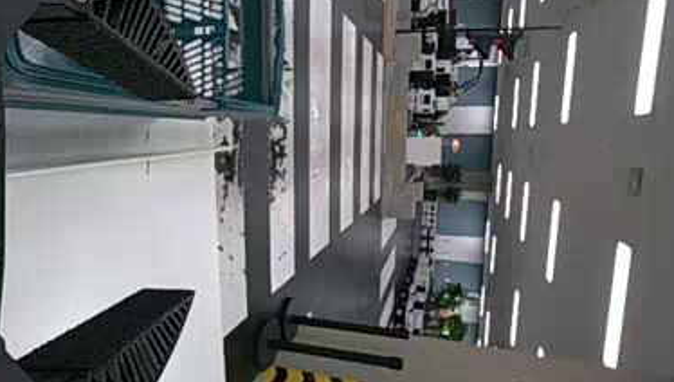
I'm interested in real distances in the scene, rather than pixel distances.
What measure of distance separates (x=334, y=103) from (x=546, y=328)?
4896 mm

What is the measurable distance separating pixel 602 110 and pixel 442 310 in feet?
23.162

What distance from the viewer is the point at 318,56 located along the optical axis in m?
3.208

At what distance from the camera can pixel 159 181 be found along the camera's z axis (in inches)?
19.15

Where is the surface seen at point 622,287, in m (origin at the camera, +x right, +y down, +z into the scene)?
(2.599, 0.879, 3.550)

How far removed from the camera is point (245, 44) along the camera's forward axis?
0.425m

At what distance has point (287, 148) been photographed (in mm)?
2717

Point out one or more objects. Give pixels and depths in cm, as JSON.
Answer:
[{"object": "crate", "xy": [265, 53], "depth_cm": 42.1}]

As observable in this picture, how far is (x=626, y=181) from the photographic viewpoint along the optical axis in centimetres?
365.0

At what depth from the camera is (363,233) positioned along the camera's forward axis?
5.300m

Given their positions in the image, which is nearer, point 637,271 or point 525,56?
point 637,271

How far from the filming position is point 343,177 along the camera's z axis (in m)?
4.187

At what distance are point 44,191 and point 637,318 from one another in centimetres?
418.0

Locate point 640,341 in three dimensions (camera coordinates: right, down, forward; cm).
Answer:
(247.9, 123.2, 318.3)

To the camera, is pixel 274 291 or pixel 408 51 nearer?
pixel 274 291

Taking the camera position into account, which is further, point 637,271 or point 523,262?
point 523,262

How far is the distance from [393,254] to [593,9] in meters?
5.590

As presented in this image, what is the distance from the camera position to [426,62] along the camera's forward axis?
865.4 cm
